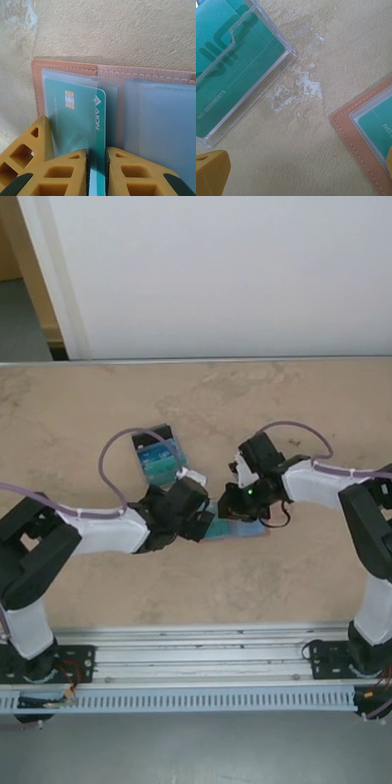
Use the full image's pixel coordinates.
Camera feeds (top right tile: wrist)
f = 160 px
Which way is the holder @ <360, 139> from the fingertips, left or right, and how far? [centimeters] Right: 3.6 cm.
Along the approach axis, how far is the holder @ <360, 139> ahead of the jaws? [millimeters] 13 mm.
